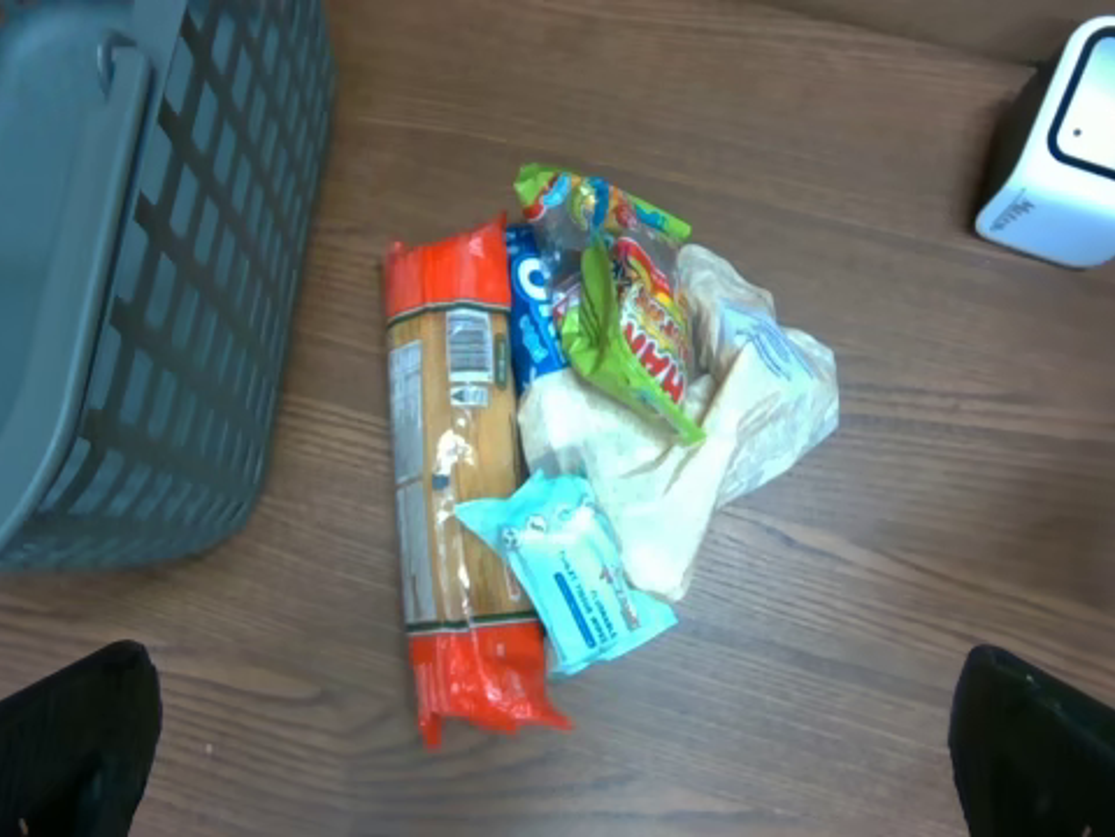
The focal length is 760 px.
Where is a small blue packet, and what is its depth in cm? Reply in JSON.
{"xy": [579, 580], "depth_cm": 40.1}
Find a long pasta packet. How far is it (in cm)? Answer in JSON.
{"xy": [451, 487], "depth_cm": 41.3}
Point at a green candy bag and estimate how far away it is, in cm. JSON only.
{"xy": [630, 315], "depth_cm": 39.7}
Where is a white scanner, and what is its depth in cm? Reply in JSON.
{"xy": [1097, 140], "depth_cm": 45.5}
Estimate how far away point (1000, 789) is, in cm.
8.1
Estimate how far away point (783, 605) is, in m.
0.450
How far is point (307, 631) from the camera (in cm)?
44.2
